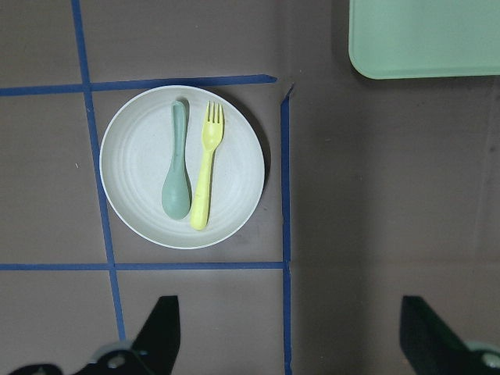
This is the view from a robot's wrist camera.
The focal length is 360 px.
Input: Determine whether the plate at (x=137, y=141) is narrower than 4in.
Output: Nope
